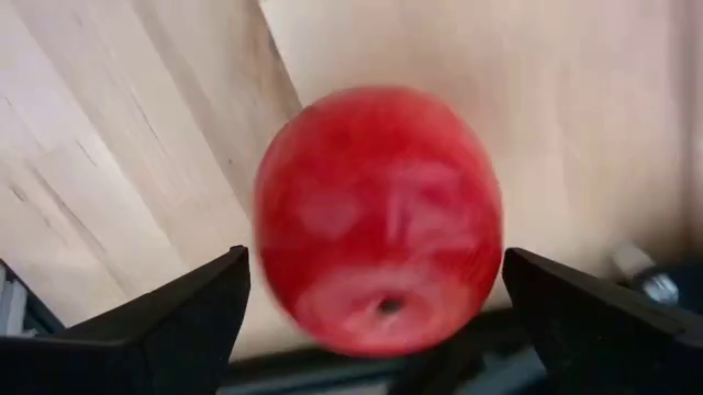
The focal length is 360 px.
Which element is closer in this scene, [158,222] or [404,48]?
[404,48]

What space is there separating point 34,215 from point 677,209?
294 mm

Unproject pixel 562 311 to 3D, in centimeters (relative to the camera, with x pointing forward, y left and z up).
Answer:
(8.2, -5.0, -2.6)

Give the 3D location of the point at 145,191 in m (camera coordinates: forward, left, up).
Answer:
(0.165, 0.094, 0.003)

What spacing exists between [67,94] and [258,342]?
15.1 centimetres

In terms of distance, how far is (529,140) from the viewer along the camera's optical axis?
0.138 metres

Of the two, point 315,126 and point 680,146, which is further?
point 680,146

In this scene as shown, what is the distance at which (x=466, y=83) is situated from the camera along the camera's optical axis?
0.131m

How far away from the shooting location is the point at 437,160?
7.5 cm

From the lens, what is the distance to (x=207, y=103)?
0.144 meters

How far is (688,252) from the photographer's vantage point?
0.152 m

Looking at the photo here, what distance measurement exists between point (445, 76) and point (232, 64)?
81mm

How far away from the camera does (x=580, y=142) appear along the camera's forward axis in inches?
5.37

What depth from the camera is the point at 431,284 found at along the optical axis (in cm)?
7.3

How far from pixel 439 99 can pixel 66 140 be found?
16.2 cm

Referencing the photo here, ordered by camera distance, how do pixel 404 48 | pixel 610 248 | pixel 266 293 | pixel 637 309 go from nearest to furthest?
pixel 637 309, pixel 404 48, pixel 610 248, pixel 266 293

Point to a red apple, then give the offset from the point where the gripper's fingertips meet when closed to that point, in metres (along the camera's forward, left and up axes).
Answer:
(379, 219), offset (-0.038, 0.004, 0.014)

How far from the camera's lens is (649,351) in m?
0.062
